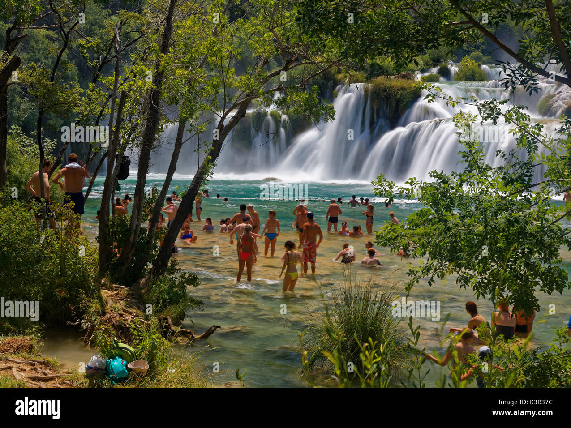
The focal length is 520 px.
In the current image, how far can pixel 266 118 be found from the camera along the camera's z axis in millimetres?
41027

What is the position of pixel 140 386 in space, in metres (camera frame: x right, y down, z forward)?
(-1.54, 1.84, 5.48)

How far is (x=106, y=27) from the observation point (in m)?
11.7

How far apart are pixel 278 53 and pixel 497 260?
6.13m

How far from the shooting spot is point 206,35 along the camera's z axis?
9347mm

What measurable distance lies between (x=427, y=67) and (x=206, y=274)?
3608 centimetres

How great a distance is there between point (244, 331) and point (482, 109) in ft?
17.1

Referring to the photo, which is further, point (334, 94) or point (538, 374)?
point (334, 94)

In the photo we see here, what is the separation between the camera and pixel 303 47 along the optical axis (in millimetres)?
9400

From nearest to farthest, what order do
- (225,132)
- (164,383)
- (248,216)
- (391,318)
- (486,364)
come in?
(486,364) → (164,383) → (391,318) → (225,132) → (248,216)

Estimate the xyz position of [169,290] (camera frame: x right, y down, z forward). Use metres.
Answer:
(-1.98, 1.31, 8.81)

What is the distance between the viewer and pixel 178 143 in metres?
9.13

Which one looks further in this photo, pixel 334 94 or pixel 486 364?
pixel 334 94

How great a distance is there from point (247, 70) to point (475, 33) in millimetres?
3876

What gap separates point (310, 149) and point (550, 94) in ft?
54.7

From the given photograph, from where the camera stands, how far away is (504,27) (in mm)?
58044

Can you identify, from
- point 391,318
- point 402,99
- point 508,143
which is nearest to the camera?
point 391,318

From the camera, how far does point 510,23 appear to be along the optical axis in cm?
5545

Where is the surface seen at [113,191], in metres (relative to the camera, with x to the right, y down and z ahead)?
(-3.17, -0.42, 9.46)

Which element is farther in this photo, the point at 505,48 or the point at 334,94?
the point at 334,94

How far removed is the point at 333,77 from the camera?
130ft

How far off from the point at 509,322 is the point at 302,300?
14.8 ft

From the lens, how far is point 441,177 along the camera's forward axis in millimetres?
5716
